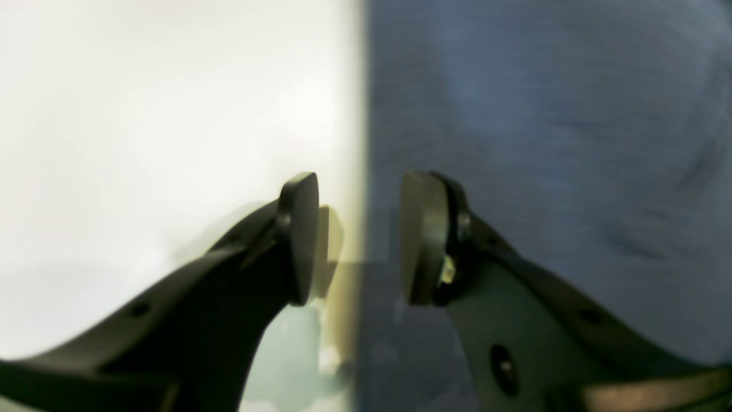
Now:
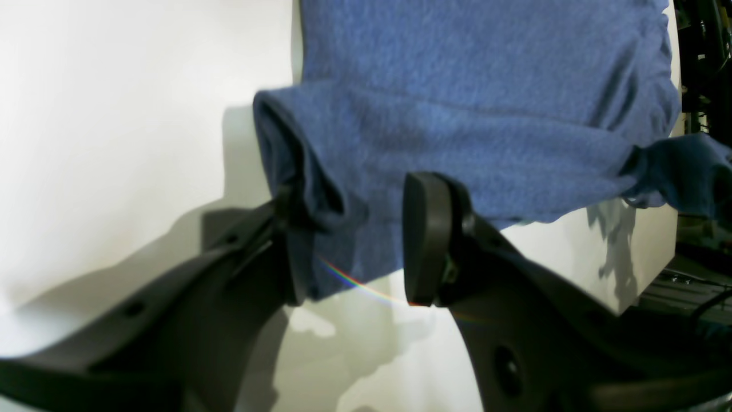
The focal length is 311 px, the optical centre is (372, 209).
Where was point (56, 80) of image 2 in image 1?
out of view
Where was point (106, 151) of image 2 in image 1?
[201, 34]
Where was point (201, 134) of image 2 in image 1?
[271, 33]
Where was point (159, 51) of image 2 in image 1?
out of view
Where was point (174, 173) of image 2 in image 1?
[246, 59]
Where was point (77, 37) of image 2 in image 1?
out of view
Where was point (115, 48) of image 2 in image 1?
out of view
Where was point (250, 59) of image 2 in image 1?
out of view
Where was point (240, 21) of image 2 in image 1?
out of view
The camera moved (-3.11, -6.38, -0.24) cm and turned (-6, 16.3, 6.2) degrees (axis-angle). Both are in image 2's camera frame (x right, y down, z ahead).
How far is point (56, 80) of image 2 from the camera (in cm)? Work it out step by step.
In image 1: out of view, so can't triangulate
Depth ~ 10.1 cm
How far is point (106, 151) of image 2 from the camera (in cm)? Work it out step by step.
In image 1: (201, 34)
Lens distortion: small
With the camera's turn undone = (201, 34) rotated by (6, -16.3, -6.2) degrees = (9, -35)
Disparity in y = -35 - 151 = -186 px
Pixels from centre = -35 - 209 = -244 px
Depth = (focal length * move down - pixels from centre * move ahead) / disparity = (311 * (-6.38) - (-244) * (-0.24)) / (-186) = (-1984.18 - 58.56) / (-186) = -2042.74 / (-186) = 11.0 cm
